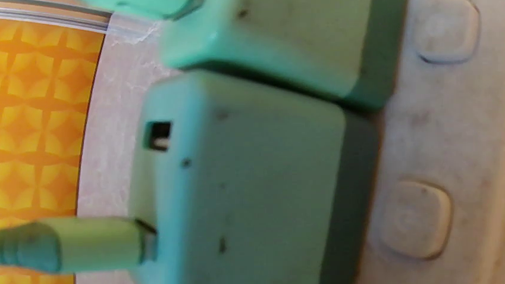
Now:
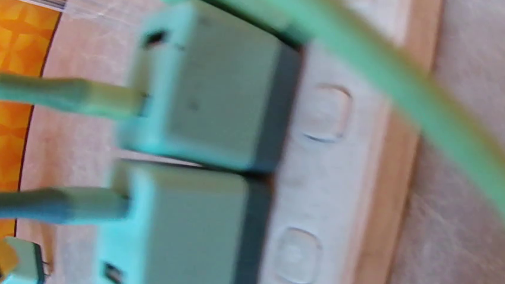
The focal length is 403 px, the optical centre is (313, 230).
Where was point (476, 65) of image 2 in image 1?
out of view
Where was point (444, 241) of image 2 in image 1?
out of view
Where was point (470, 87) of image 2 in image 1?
out of view
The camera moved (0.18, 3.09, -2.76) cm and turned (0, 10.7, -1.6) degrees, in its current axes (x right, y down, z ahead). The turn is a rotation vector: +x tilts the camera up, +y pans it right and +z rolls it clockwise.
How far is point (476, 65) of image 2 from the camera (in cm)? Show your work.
Match in image 1: out of view, so can't triangulate
Estimated depth ~ 11.5 cm
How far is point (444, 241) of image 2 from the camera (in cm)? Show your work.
Match in image 1: out of view, so can't triangulate
Estimated depth ~ 12.1 cm
